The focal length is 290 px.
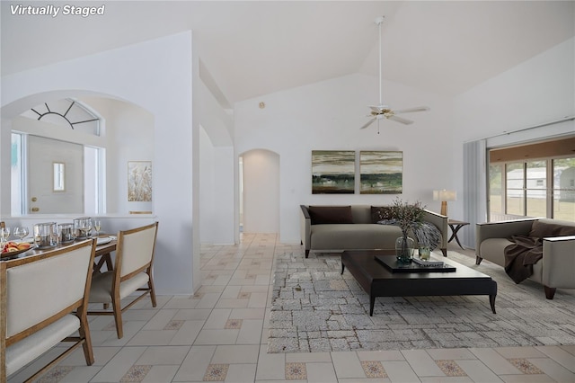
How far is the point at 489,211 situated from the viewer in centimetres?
541

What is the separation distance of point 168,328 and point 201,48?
3226mm

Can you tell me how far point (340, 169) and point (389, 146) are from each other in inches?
46.9

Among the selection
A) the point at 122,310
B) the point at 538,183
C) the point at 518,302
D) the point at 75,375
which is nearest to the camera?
the point at 75,375

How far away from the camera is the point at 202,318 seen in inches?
106

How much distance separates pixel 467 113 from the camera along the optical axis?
5762 mm

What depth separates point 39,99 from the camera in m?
3.40

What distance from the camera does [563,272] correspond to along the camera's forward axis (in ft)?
9.90

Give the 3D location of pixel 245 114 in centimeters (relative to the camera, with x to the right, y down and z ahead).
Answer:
(-91, -167, 620)

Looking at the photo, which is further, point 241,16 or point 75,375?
point 241,16

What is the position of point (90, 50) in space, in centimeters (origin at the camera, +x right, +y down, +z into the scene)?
(-218, -156, 316)

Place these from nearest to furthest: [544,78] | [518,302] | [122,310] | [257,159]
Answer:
[122,310], [518,302], [544,78], [257,159]

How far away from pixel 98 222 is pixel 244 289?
5.69 feet

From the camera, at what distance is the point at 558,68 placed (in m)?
3.90

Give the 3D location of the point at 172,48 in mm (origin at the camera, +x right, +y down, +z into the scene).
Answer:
(-1314, -1644, 3279)

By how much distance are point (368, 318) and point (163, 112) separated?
3076mm

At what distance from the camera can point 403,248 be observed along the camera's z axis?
3213 mm

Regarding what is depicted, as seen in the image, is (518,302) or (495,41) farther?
(495,41)

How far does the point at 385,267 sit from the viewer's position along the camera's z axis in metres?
3.06

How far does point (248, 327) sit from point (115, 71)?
10.2ft

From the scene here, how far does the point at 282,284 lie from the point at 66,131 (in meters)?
4.61

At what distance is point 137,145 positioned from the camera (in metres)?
6.26

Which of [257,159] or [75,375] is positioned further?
[257,159]
